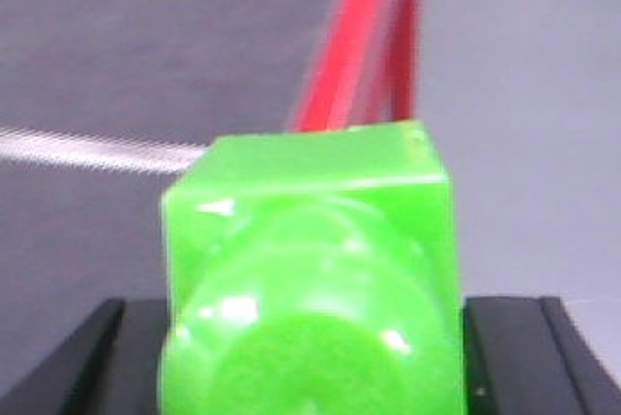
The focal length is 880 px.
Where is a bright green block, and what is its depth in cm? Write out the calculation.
Location: (311, 378)
Endpoints: (161, 361), (461, 344)
Size in the image = √((461 - 161)² + (361 - 344)²) = 300 px
True size ≈ 3.1 cm
Depth = focal length × true size / size in the image = 880 × 3.1 / 300 = 9.1 cm
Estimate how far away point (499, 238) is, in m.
1.627
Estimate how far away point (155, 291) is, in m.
0.560
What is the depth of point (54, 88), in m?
0.738
